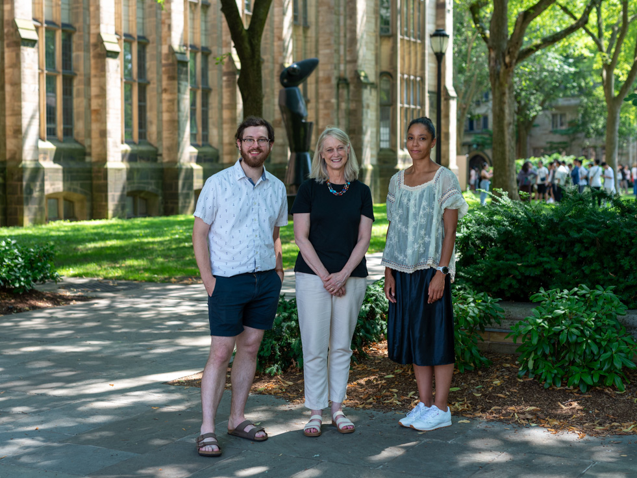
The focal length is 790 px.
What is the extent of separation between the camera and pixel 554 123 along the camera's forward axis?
7386cm

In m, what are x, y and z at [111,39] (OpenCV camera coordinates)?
(-6.65, -6.39, 25.30)

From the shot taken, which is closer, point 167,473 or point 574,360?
point 167,473

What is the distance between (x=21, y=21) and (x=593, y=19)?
23750 mm

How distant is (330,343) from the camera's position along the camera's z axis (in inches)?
200

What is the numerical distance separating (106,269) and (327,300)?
9351 millimetres

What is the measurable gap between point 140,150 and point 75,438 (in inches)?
909

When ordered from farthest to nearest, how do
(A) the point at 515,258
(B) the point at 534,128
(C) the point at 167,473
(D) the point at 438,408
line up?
(B) the point at 534,128 > (A) the point at 515,258 > (D) the point at 438,408 > (C) the point at 167,473

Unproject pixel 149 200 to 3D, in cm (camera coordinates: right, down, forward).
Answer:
(-596, -136, 2772)

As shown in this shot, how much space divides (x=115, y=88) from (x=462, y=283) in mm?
21075

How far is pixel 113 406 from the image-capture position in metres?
5.58

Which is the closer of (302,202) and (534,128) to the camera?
(302,202)

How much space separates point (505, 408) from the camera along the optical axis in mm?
5307

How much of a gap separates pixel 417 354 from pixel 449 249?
0.71 metres

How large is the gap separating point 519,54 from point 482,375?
1303cm

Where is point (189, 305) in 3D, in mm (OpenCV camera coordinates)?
(-1692, 872, 10317)

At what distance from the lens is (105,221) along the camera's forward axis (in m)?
23.6

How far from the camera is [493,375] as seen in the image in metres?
5.99

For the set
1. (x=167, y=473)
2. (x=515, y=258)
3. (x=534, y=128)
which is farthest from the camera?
(x=534, y=128)

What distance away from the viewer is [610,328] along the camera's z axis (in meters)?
5.59

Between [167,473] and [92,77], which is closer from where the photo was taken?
[167,473]

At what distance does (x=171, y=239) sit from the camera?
59.2ft

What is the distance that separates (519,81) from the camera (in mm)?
51277
